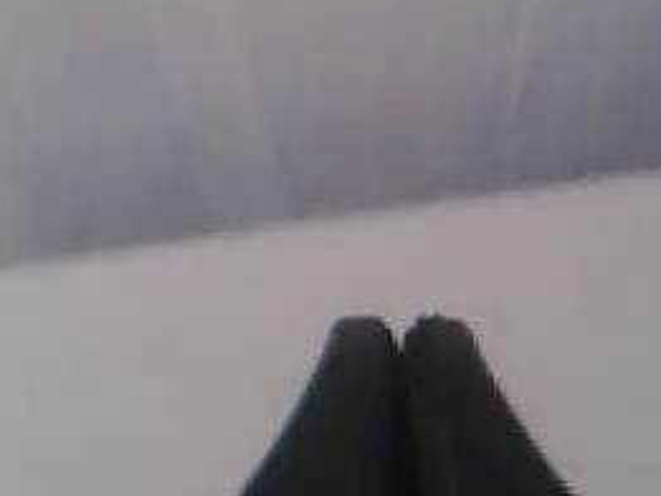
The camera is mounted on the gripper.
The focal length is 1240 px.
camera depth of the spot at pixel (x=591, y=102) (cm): 76.1
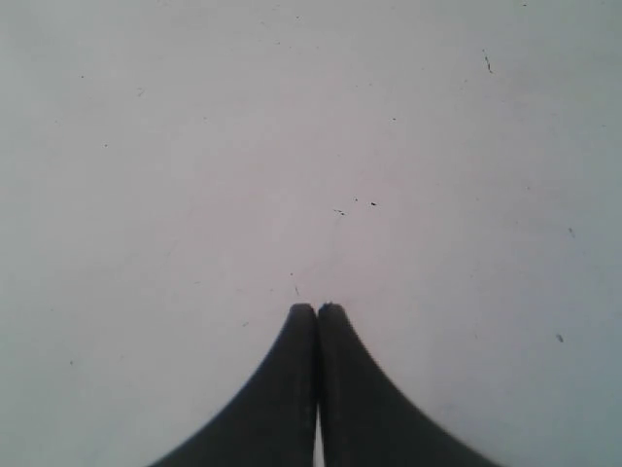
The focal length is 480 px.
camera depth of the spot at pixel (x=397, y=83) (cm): 43.5
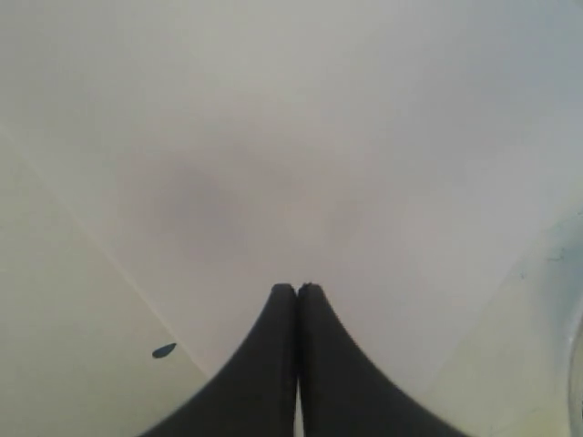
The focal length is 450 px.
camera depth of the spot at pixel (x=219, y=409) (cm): 6.5
